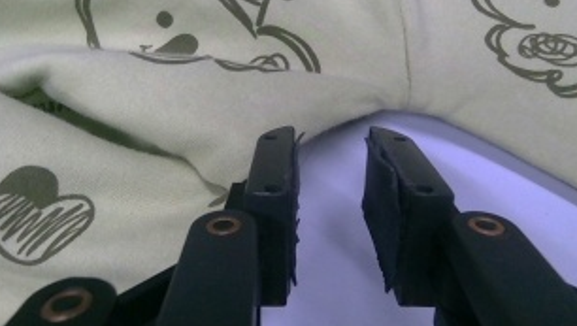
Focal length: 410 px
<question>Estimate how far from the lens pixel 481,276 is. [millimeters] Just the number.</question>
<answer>60</answer>
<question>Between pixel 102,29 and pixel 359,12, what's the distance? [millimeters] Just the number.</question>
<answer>95</answer>
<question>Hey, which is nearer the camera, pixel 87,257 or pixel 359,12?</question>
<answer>pixel 87,257</answer>
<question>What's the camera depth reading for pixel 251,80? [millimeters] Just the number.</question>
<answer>126</answer>
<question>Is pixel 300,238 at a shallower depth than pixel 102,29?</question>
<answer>yes</answer>
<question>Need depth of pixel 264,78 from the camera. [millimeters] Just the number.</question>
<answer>126</answer>
